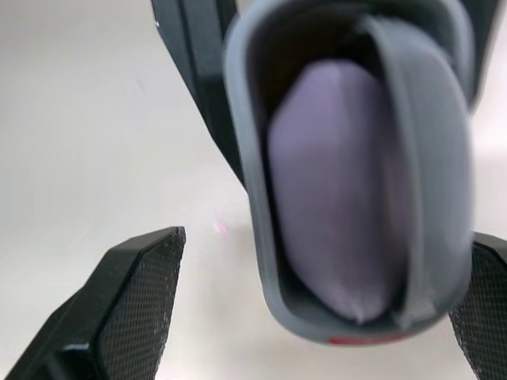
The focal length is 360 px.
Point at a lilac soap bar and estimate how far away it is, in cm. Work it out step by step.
Pixel: (337, 166)
Opposite edges: (318, 61), (364, 322)
Size in the image = sqrt((364 - 318)^2 + (322 - 61)^2) = 265 px
Actual size: about 4.6 cm
Distance = focal length * actual size / size in the image = 360 * 4.6 / 265 = 6.2 cm
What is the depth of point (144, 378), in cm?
7.2
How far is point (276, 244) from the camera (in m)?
0.064
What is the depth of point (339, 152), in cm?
5.6
